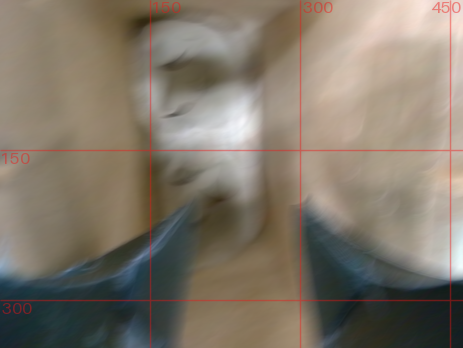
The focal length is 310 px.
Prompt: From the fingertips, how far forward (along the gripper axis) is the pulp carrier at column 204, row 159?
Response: approximately 114 mm

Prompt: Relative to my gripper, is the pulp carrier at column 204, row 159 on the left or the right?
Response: left

